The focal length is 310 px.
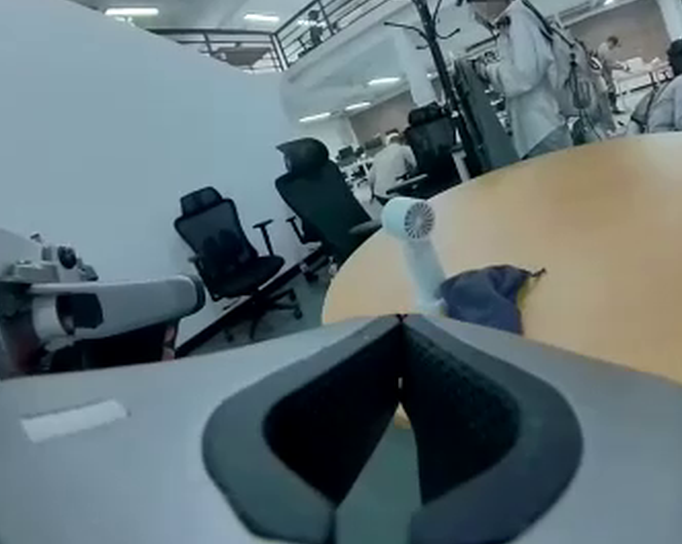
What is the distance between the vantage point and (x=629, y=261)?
11.54 inches

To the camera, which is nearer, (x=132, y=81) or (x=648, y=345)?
(x=648, y=345)

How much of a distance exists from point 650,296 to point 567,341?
0.105 meters

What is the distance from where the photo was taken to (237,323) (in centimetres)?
267.1

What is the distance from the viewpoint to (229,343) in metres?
2.381

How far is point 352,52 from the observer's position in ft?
11.844

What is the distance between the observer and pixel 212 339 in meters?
2.531

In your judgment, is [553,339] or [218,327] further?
[218,327]

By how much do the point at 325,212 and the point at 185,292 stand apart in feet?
4.015

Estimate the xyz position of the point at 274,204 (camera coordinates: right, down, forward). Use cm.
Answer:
(-67.2, -64.2, 306.5)

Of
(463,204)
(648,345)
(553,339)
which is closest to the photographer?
(648,345)

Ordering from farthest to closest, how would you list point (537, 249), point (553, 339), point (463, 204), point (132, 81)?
point (132, 81), point (463, 204), point (537, 249), point (553, 339)

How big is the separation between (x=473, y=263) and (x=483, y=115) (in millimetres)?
900

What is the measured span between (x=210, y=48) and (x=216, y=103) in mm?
2181

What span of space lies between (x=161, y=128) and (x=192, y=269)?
1.130m

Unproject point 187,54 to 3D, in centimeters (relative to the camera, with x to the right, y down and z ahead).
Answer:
(-152.8, -185.0, 233.2)

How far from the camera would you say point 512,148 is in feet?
3.537

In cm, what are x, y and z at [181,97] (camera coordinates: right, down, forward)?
(-145.0, -138.0, 233.0)

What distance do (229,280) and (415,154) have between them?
179.2 cm

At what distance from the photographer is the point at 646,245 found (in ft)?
0.960

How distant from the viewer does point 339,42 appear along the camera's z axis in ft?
11.607

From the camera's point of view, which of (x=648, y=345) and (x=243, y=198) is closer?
(x=648, y=345)

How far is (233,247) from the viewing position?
2436mm
